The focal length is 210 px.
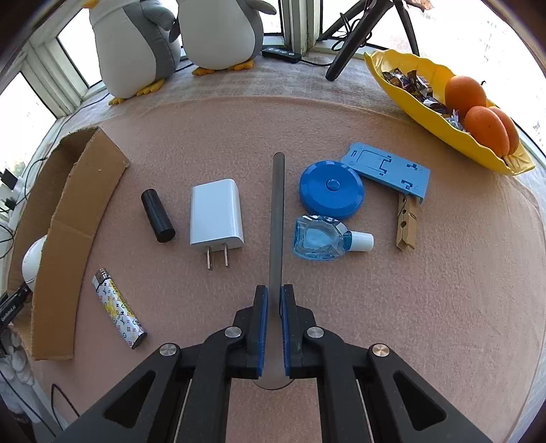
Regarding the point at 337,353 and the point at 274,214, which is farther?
the point at 274,214

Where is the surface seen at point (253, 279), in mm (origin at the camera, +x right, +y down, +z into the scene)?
(-15, 30, 145)

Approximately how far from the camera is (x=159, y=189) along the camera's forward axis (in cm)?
17.9

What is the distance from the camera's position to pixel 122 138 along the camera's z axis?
0.721 feet

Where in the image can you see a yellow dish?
[427, 112]

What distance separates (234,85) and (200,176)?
0.160 m

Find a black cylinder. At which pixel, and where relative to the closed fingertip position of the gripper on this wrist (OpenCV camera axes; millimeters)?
(158,215), offset (-95, -54, 23)

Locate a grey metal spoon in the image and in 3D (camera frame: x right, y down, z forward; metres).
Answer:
(277, 211), at (0.002, -0.018, 0.151)

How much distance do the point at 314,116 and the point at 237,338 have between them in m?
0.212

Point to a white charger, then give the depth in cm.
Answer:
[217,213], 13.7 cm

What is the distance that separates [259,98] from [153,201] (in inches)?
6.55

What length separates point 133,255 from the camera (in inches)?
6.26

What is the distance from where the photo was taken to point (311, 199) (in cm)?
14.7

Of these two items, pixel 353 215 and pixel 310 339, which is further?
pixel 353 215

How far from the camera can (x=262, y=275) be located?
14.5 cm

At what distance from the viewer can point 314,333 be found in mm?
74

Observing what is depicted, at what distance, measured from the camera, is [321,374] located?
62 millimetres

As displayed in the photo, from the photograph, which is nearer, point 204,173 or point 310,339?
point 310,339

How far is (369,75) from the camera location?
0.226 m

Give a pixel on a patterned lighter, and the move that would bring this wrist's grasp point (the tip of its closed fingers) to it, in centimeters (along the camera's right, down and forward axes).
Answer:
[118, 312], offset (-13.2, 2.7, 0.4)

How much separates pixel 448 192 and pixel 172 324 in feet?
0.906

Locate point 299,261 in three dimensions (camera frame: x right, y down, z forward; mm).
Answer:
(17, 17, 147)

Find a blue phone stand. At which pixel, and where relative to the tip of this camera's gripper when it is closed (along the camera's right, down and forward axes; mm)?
[387, 169], offset (94, -93, 22)
